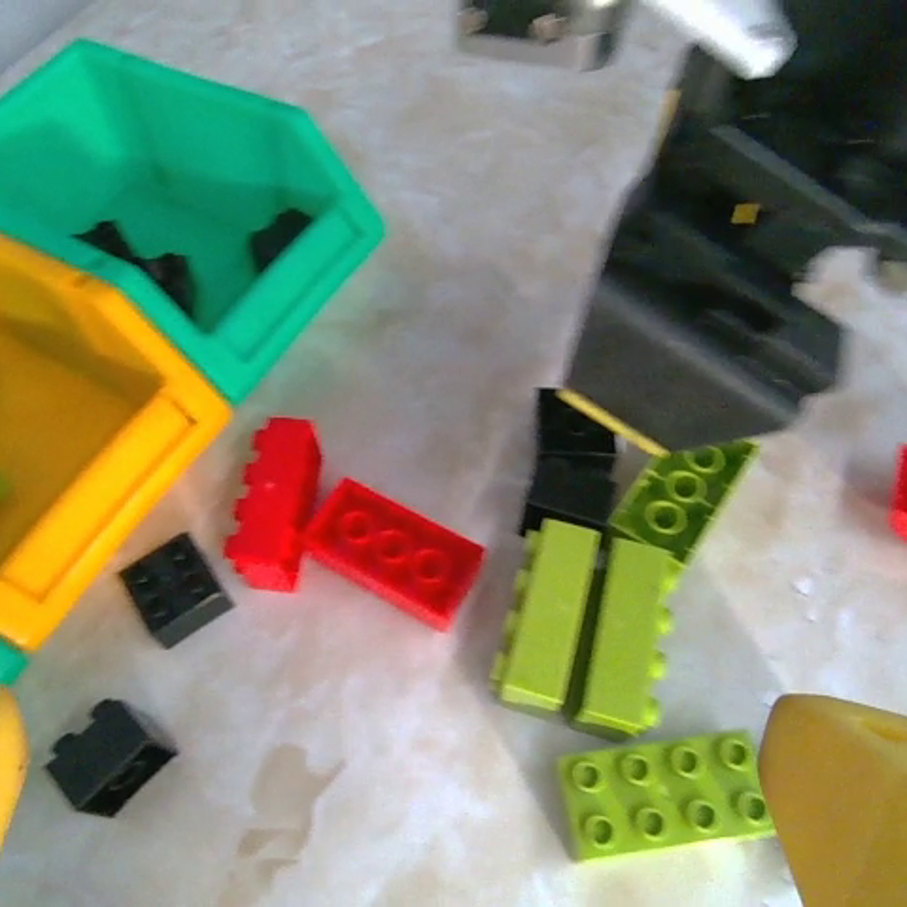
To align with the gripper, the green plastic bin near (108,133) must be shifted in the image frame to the right.
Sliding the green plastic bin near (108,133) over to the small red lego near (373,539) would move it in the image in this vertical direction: down.
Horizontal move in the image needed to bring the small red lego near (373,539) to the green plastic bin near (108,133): left.
